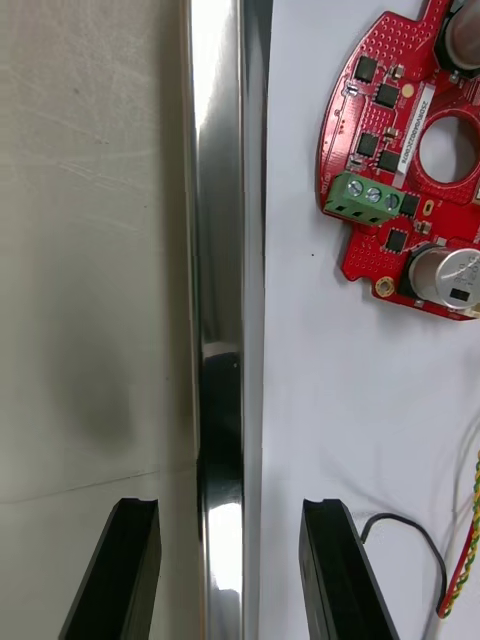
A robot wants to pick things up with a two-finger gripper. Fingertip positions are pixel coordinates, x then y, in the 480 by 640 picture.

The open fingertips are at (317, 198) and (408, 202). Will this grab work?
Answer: No

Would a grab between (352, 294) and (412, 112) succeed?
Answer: Yes

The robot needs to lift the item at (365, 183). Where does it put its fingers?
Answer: [[349, 250], [380, 148]]

